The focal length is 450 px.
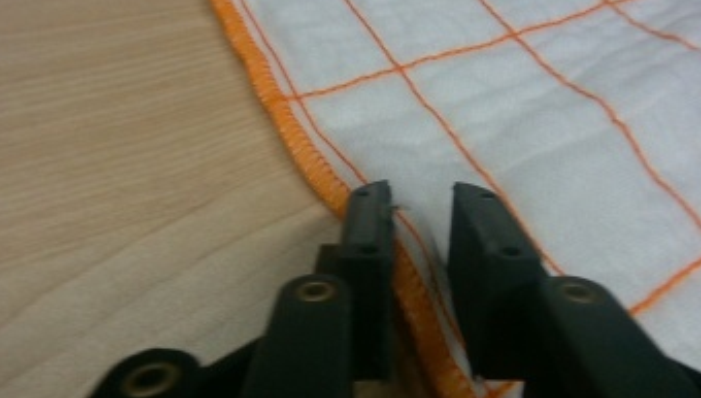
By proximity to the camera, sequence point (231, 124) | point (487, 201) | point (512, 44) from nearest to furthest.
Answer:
point (487, 201)
point (231, 124)
point (512, 44)

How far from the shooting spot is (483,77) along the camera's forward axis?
14.7 cm

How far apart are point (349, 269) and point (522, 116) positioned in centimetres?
9.3

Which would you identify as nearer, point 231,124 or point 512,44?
point 231,124

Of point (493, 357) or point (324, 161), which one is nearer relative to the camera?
point (493, 357)

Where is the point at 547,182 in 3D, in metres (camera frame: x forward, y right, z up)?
(0.126, 0.057, 0.005)

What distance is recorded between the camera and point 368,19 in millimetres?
160

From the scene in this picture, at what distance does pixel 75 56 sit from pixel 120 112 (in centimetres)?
3.0

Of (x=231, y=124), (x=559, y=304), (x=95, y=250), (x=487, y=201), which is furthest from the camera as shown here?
(x=231, y=124)

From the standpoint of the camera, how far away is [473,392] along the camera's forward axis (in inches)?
3.43

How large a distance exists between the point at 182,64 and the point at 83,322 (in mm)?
82

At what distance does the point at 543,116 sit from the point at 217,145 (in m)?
0.100

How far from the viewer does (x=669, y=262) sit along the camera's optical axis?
0.372 ft

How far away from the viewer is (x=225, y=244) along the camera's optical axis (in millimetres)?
114

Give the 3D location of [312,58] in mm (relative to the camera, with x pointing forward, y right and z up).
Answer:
(149, -12, 46)

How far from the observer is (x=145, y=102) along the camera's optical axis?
137mm

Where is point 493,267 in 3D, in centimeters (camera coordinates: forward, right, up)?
(7.0, 2.3, -1.1)

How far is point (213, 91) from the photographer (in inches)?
5.52

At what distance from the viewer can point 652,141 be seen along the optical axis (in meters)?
0.135

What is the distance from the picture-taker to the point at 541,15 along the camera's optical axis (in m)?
0.165

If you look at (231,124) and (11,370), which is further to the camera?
(231,124)

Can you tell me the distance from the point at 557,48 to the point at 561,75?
0.53 inches

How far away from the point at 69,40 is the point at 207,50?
0.144 ft
